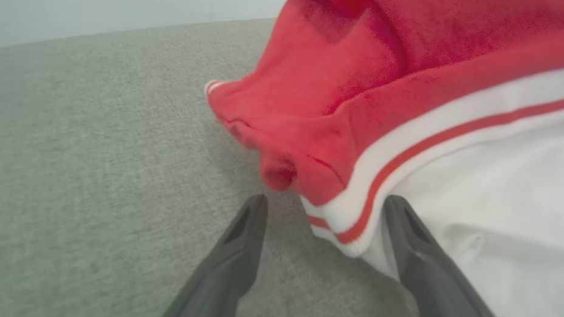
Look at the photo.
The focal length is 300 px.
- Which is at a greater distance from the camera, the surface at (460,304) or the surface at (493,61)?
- The surface at (493,61) lies farther out.
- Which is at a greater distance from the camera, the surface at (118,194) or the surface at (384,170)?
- The surface at (118,194) lies farther out.
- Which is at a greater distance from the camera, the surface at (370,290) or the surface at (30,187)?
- The surface at (30,187) lies farther out.
